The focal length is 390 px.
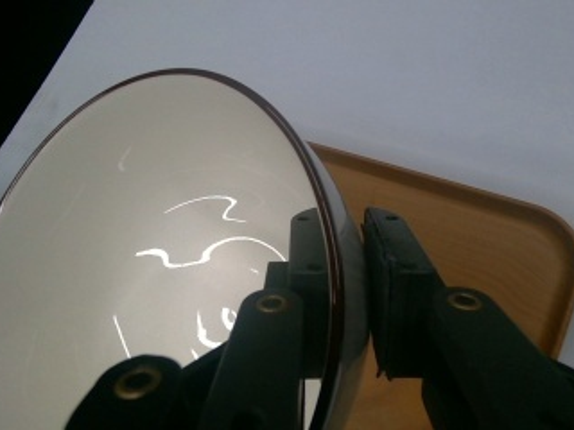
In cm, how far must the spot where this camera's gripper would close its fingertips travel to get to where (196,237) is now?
8.7

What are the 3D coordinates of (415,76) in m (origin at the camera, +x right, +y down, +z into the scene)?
(0.100, -0.108, 0.296)

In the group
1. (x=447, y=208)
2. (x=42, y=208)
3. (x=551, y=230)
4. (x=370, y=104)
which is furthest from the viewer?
(x=370, y=104)

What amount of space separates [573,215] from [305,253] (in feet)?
0.73

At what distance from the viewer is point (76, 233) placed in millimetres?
175

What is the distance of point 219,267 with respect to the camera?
0.578ft

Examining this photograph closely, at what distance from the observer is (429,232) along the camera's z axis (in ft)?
0.83

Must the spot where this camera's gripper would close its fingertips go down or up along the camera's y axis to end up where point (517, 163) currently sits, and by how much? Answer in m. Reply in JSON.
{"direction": "up", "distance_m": 0.040}

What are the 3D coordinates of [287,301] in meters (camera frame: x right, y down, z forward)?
(0.000, 0.016, 0.071)

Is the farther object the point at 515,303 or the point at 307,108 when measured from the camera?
the point at 307,108

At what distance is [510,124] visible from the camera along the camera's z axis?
25.6 centimetres

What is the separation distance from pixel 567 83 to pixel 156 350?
0.30 metres

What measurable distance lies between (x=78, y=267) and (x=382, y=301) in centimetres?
14.9

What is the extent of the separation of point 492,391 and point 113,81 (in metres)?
0.48

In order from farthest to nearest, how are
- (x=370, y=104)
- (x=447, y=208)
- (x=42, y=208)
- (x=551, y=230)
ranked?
1. (x=370, y=104)
2. (x=447, y=208)
3. (x=551, y=230)
4. (x=42, y=208)

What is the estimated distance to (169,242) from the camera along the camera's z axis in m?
0.18

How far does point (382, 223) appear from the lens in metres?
0.09

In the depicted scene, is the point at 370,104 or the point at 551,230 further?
the point at 370,104

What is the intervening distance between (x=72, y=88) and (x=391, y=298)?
0.50m

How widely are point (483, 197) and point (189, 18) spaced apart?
1.168 ft

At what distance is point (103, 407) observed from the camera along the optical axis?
52 mm

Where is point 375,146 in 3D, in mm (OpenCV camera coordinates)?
(67, -52, 291)

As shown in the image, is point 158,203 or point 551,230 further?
point 551,230

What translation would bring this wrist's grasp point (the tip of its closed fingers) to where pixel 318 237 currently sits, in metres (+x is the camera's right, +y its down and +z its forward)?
(-0.008, -0.001, -0.024)

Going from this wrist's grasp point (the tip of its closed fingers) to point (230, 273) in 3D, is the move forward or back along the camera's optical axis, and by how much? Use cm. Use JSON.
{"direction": "forward", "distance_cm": 6.3}

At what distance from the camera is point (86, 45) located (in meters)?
0.48

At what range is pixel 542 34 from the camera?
266 millimetres
